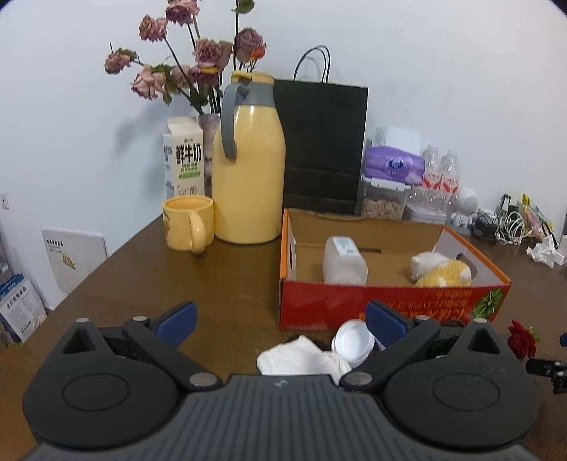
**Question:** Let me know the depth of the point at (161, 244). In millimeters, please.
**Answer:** 471 mm.

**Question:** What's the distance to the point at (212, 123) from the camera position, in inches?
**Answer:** 20.7 in.

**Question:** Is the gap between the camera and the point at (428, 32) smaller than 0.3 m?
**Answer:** No.

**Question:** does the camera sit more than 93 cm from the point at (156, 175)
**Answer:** No.

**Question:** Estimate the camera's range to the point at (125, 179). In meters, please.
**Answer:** 0.727 m.

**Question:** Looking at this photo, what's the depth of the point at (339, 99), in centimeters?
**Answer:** 51.0 cm.

